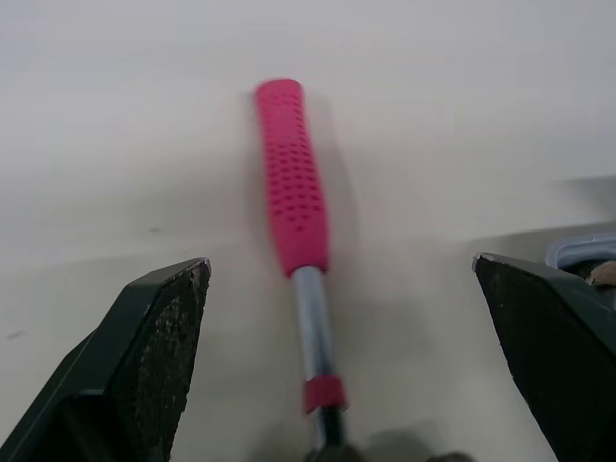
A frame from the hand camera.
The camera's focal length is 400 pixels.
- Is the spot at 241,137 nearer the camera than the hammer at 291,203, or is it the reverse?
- the hammer at 291,203
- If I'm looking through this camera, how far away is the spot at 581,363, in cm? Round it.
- 6 cm
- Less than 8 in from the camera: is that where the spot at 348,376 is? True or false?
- true
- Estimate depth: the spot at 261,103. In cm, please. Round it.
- 18 cm
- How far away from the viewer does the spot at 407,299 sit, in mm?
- 125 mm
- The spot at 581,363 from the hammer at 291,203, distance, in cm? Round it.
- 10 cm
